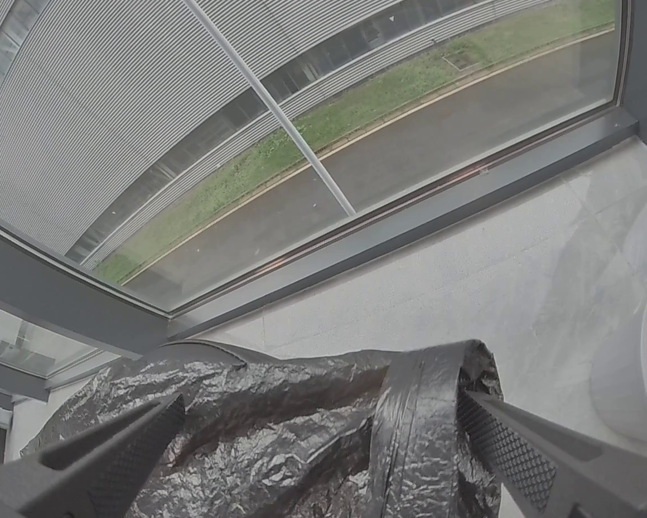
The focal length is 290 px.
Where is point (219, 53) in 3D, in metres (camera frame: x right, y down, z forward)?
(-0.150, -0.298, 0.349)

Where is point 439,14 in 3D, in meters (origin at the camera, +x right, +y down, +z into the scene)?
(0.178, -0.368, 0.337)

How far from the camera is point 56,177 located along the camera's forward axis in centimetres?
42.6

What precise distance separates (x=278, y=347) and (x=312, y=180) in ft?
1.273

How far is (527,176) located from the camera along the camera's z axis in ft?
1.677

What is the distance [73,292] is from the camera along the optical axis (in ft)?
1.868

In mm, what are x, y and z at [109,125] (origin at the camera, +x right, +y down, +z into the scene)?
(-361, -224, 389)

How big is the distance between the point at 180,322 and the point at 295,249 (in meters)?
0.430

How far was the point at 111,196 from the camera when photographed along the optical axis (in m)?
0.493

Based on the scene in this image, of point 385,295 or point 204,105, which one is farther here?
point 385,295

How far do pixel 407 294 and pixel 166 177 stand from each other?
1.724ft

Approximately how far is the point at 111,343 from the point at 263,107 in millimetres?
668

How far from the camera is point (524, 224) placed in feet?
1.697

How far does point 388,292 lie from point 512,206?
325 millimetres

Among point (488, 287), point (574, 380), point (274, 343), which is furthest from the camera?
point (274, 343)

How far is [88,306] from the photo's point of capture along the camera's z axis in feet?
1.952

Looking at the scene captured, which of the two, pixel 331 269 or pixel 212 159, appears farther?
pixel 331 269

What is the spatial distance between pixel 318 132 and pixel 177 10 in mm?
293

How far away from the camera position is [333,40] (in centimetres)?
36.0

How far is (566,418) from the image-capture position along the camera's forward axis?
13.53 inches

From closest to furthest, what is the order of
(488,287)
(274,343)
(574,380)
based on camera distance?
(574,380), (488,287), (274,343)

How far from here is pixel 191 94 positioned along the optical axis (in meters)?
0.388
